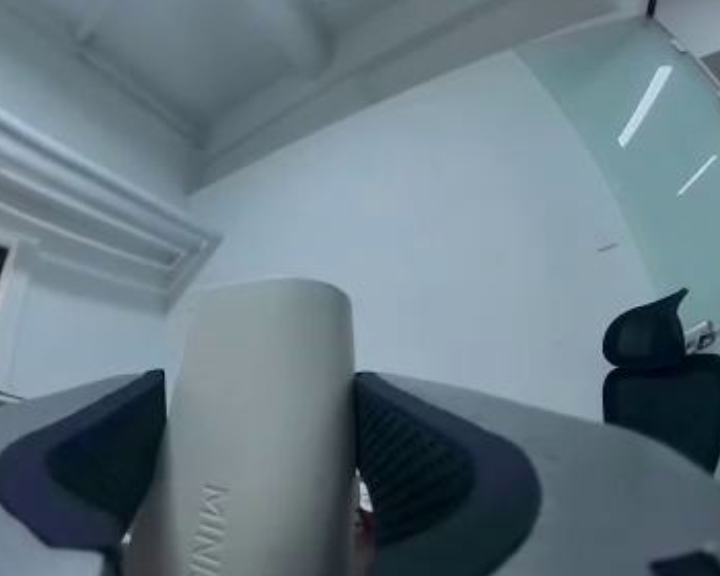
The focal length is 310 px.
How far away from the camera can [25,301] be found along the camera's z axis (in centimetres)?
111.9

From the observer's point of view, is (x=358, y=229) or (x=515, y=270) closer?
(x=515, y=270)

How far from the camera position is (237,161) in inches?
96.77

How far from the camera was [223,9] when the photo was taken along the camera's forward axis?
1653 millimetres

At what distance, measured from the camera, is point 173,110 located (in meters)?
2.341

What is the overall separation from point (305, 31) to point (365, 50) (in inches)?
20.76

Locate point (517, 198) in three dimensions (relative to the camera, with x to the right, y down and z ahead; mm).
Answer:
(752, -383, 1450)

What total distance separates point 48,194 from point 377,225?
187.9 centimetres

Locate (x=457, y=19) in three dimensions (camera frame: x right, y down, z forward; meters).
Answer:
(0.922, -1.973, 1.961)

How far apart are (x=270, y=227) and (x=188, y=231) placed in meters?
0.580

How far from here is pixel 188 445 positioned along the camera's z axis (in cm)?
8.1

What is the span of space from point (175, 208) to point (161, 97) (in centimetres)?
162.9

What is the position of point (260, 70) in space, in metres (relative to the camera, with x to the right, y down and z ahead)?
(-0.806, -1.987, 2.319)

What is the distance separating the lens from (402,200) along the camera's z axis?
164.6cm

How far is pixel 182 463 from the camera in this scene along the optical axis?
0.261ft

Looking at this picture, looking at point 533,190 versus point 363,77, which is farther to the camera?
point 363,77

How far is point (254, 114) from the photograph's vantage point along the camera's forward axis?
2.509m

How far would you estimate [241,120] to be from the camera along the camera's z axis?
2.549 meters

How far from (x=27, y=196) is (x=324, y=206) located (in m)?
1.863

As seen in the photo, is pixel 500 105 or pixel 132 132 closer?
pixel 500 105

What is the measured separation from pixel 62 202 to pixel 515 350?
2.447 m
